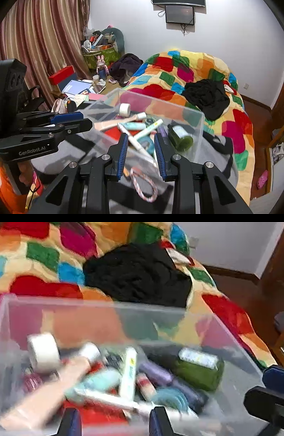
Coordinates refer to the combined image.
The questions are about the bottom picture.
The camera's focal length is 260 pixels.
- What gripper opening do I need for the white tape roll seen at [44, 351]?
- It's about 3.2 centimeters across.
- The beige tube seen at [41, 402] and the patchwork quilt seen at [50, 246]: which is further from the camera?
- The patchwork quilt is the more distant one.
- Where along the depth axis is the black garment seen at [139, 275], counting from the camera?
- Roughly 69.3 centimeters.
